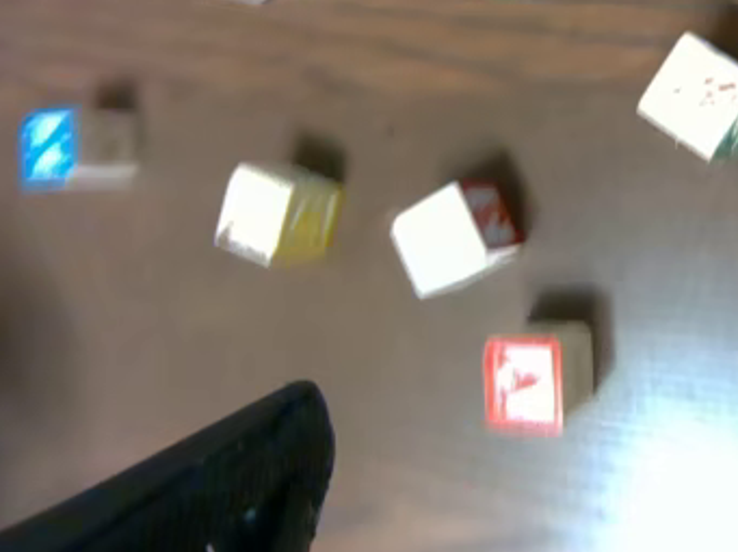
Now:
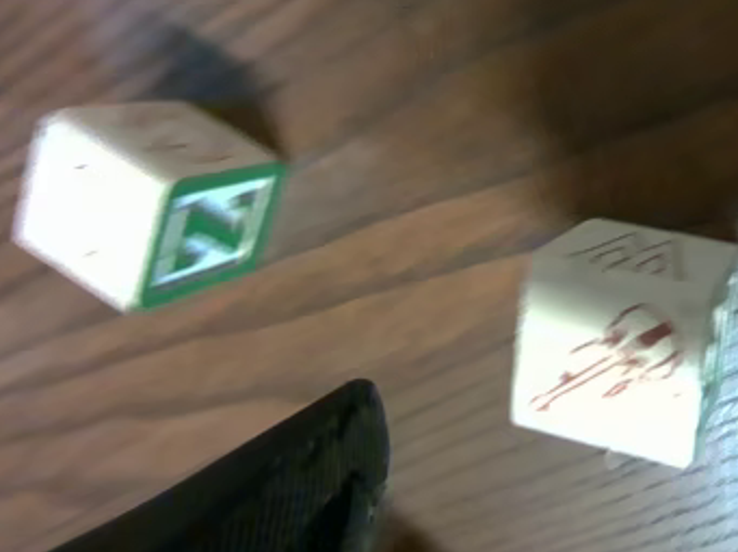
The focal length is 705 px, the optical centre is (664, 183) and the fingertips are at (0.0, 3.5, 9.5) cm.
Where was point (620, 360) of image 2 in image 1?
[706, 91]
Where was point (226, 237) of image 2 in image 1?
out of view
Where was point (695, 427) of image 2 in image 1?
[726, 133]
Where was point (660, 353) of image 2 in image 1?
[726, 94]
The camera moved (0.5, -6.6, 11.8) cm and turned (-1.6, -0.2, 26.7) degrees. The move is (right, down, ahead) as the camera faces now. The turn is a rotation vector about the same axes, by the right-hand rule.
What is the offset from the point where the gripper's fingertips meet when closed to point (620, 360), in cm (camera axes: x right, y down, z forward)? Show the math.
In image 1: (706, 91)
Lens distortion: small
With the camera's turn undone = (706, 91) rotated by (1.6, 0.2, -26.7) degrees = (658, 62)
Parallax in y = 62 - 360 = -298 px
Pixels from centre = 62 - 183 = -121 px
Depth = (focal length * move down - pixels from centre * move ahead) / parallax = (705 * (-6.6) - (-121) * 11.8) / (-298) = (-4653 - (-1427.8)) / (-298) = -3225.2 / (-298) = 10.8 cm
Right of the camera = (x - centre x) * depth / focal length = (620 - 664) * 10.8 / 705 = -0.7 cm
Down from the camera = (y - centre y) * depth / focal length = (360 - 183) * 10.8 / 705 = 2.7 cm
From the fingertips = (right, down, depth) - fingertips = (-0.7, 2.7, 10.8) - (0.0, 3.5, 9.5) = (-0.7, -0.8, 1.3) cm
Between the fingers? no
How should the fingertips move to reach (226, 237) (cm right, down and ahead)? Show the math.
In image 1: out of view, so can't triangulate
Estimated depth: about 15.0 cm
Right of the camera = (x - centre x) * depth / focal length = (226 - 664) * 15.0 / 705 = -9.3 cm
Down from the camera = (y - centre y) * depth / focal length = (237 - 183) * 15.0 / 705 = 1.1 cm
From the fingertips = (right, down, depth) - fingertips = (-9.3, 1.1, 15.0) - (0.0, 3.5, 9.5) = (-9.3, -2.4, 5.5) cm
Between the fingers? no
